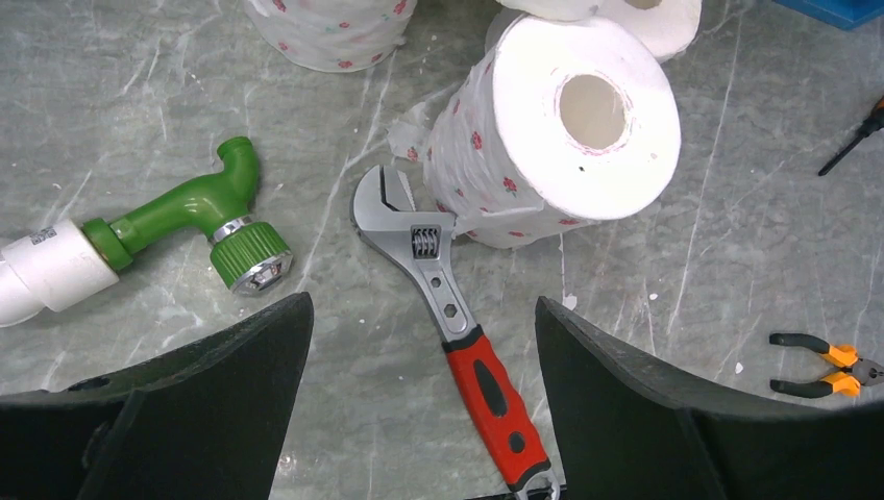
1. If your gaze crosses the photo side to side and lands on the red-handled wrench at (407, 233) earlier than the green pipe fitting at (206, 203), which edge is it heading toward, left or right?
left
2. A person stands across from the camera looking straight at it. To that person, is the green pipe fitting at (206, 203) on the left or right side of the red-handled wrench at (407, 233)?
right
